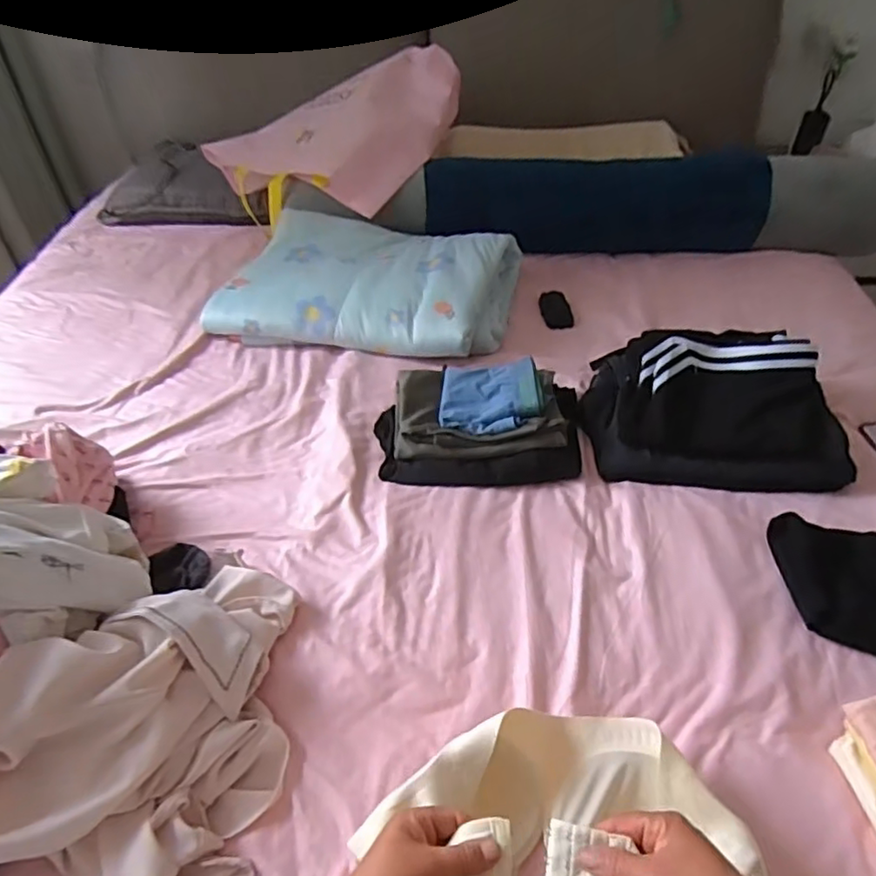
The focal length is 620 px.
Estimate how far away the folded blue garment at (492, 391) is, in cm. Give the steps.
Opposite edges: (439, 403), (546, 403)
Physical span ≈ 15.5 cm
Span in the image = 546 - 439 = 107 px
Depth = focal length × physical span / span in the image = 620 × 15.5 / 107 = 89.8 cm
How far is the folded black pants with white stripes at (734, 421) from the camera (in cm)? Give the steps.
Opposite edges: (579, 420), (841, 423)
Physical span ≈ 37.3 cm
Span in the image = √((841 - 579)² + (423 - 420)²) = 262 px
Depth = focal length × physical span / span in the image = 620 × 37.3 / 262 = 88.3 cm
